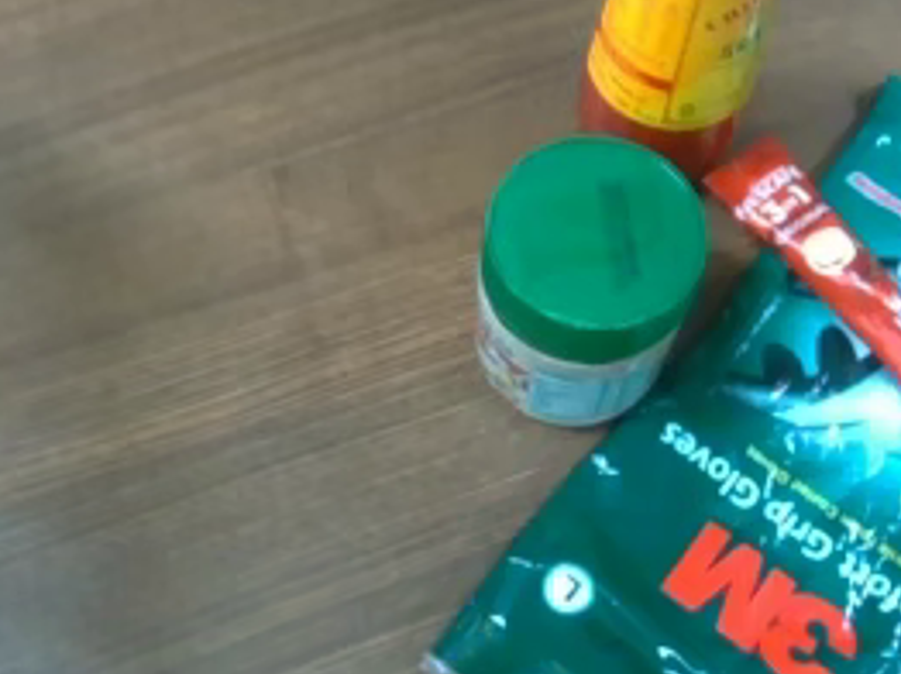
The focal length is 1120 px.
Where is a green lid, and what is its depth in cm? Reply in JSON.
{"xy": [600, 249], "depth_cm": 32.4}
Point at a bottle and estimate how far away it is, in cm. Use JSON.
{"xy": [675, 53], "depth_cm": 35.7}
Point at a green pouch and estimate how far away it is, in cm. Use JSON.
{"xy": [737, 610], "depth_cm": 34.5}
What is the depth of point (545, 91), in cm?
45.3
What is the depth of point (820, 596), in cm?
34.7
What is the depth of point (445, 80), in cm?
45.4
